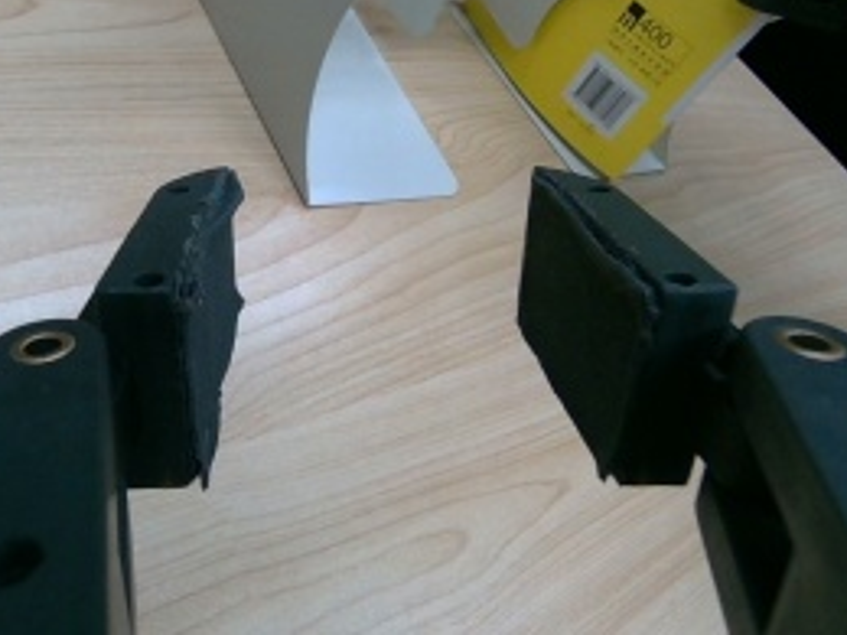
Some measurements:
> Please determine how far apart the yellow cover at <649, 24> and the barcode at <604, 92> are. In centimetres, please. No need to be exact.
4 cm.
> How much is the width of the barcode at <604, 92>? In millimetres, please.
31 mm.
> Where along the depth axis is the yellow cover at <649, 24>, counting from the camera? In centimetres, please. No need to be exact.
33 cm.
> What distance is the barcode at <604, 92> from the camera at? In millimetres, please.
355 mm.
